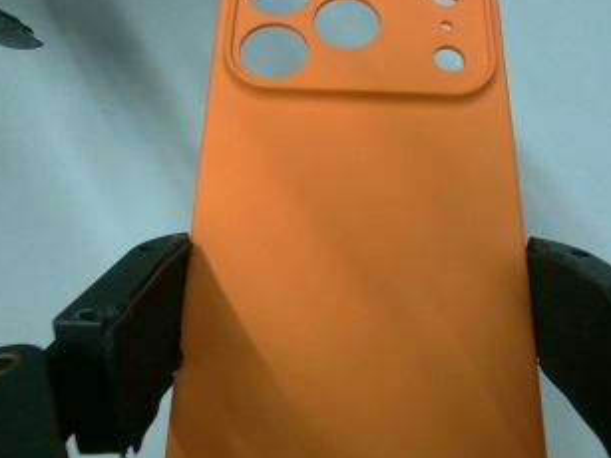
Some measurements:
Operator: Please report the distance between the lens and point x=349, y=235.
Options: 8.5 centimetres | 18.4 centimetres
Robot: 8.5 centimetres
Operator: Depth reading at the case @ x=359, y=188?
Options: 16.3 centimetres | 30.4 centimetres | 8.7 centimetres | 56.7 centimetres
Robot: 8.7 centimetres
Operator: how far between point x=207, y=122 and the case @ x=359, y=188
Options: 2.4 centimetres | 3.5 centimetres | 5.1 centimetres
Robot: 3.5 centimetres
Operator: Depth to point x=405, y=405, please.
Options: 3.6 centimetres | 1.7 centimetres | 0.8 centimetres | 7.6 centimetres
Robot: 7.6 centimetres
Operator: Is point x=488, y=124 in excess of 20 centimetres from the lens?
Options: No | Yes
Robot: No
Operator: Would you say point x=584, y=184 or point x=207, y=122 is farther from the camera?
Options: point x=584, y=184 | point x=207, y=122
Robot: point x=584, y=184
